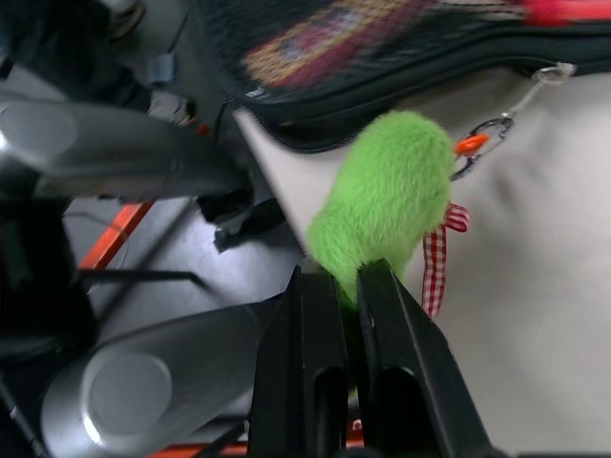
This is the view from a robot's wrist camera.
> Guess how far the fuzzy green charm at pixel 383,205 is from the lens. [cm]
8.6 cm
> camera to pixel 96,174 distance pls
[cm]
35.2 cm
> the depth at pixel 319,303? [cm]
7.3 cm
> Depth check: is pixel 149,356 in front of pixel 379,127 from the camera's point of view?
no
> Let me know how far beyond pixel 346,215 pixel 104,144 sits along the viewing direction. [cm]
25.9 cm
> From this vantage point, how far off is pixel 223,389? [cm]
31.5 cm
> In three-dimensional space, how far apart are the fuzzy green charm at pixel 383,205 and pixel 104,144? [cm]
33.8 cm
